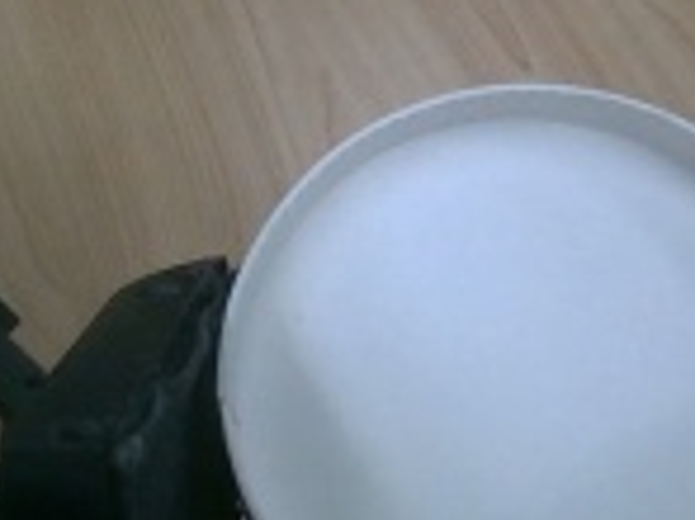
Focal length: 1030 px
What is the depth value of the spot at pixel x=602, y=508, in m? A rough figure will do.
0.08 m.
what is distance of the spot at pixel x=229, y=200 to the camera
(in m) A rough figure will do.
0.30 m.
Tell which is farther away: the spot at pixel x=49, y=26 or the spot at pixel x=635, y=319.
The spot at pixel x=49, y=26.
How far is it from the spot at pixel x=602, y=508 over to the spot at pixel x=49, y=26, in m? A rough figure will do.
0.29 m.
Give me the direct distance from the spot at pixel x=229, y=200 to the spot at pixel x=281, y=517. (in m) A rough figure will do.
0.23 m.
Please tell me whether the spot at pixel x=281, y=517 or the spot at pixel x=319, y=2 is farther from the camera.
The spot at pixel x=319, y=2.
